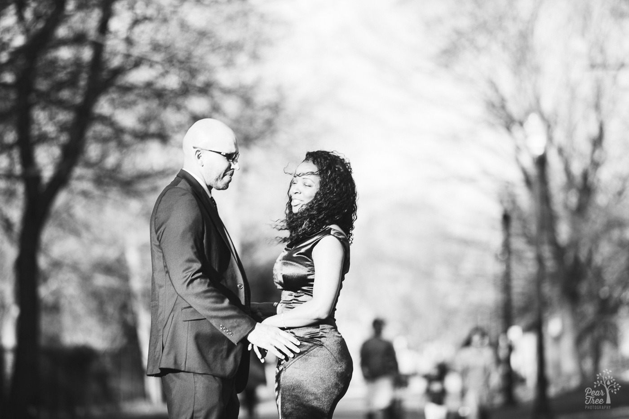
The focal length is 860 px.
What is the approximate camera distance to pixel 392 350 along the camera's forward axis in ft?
40.8

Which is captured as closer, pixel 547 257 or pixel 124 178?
pixel 124 178

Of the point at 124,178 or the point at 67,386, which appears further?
the point at 67,386

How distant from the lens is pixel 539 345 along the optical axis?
17.1 meters

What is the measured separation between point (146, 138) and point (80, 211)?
439 inches

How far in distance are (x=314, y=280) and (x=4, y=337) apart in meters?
31.2

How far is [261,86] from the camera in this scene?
54.9 feet

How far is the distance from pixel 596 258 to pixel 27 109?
17.5 m

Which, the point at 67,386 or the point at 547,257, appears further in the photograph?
the point at 547,257

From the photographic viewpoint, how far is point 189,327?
4176 millimetres

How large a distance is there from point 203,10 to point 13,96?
3.61 metres

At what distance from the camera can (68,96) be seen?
44.6 ft

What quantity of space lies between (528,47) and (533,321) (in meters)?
12.2

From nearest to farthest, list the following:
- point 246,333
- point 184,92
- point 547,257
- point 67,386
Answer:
point 246,333 → point 184,92 → point 67,386 → point 547,257

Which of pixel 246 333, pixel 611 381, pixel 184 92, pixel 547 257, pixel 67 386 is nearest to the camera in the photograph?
pixel 246 333

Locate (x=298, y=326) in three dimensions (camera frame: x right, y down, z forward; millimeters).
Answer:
(-79, 580, 4285)

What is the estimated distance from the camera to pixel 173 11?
44.6 feet

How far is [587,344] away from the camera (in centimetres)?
3055

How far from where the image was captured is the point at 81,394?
2122 cm

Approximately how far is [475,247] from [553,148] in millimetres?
5152

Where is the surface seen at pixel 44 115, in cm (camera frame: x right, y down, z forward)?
(-474, -165, 1512)

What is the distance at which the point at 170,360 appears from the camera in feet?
13.6

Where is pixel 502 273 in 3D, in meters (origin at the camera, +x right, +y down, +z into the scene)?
(6.06, 2.05, 27.75)
